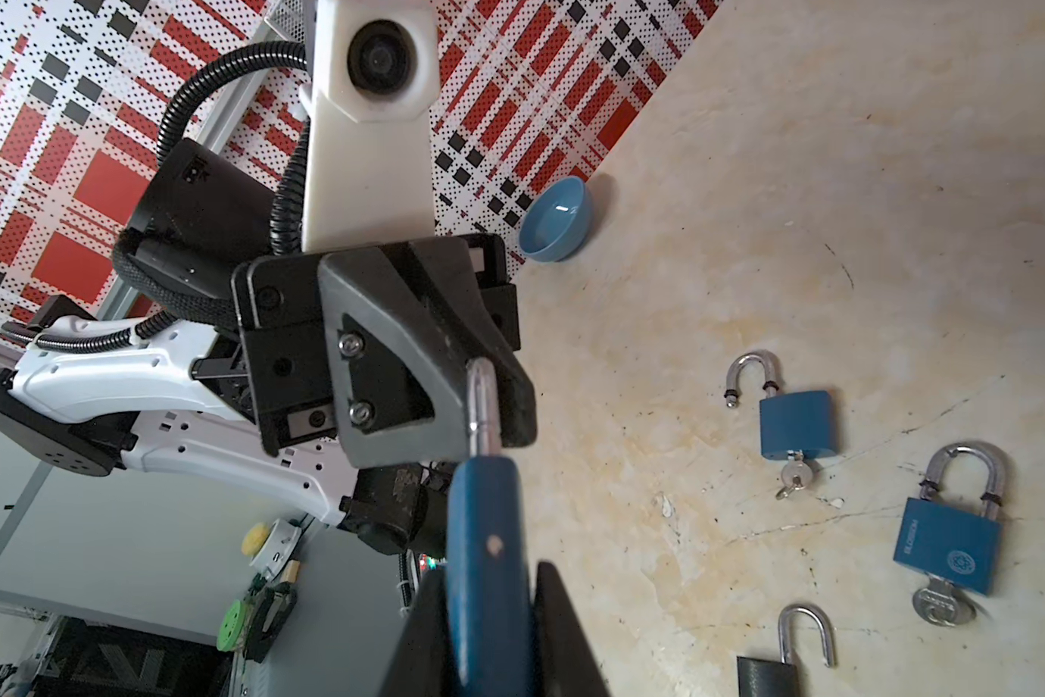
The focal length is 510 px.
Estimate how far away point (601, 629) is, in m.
0.397
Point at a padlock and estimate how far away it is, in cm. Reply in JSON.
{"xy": [948, 538], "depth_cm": 26.1}
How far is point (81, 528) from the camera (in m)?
0.825
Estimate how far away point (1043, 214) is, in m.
0.305
